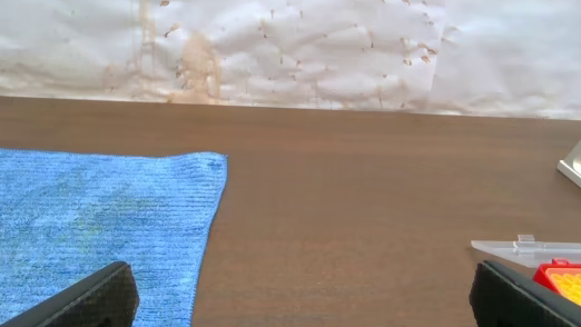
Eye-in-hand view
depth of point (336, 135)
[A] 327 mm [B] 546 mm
[B]
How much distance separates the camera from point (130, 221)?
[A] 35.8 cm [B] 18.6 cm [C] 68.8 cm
[A]
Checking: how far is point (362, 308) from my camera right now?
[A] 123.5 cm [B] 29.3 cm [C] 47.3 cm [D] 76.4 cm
[B]
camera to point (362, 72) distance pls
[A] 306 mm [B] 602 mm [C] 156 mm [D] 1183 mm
[B]
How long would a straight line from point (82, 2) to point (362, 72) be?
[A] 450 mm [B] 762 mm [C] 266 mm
[A]
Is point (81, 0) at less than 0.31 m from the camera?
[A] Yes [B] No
[B]
